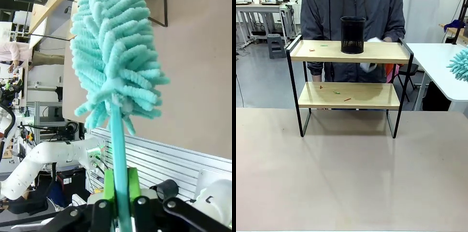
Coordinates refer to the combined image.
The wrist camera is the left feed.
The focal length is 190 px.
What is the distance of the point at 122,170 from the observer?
0.12 metres

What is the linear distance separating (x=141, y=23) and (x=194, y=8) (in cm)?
51.9

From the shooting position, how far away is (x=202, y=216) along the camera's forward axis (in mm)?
80

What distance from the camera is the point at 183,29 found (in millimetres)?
565

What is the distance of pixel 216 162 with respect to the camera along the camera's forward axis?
552 millimetres

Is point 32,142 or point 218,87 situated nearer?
point 218,87

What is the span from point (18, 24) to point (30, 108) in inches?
86.46

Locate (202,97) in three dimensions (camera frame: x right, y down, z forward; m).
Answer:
(0.255, -0.056, 0.528)

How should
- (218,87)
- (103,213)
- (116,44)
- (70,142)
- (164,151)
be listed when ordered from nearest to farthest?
(103,213)
(116,44)
(218,87)
(164,151)
(70,142)

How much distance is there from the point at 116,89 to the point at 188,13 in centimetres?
57.0

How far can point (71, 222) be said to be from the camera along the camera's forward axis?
0.09 meters

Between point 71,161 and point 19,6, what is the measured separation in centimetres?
432.7

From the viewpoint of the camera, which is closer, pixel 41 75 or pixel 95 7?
pixel 95 7

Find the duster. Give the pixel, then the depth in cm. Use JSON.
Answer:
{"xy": [114, 62], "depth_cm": 13.1}

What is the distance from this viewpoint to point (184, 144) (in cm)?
58.1

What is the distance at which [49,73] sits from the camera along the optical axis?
2.95 meters

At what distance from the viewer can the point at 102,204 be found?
0.10 meters

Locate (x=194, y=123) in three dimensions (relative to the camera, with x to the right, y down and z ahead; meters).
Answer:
(0.239, 0.022, 0.553)
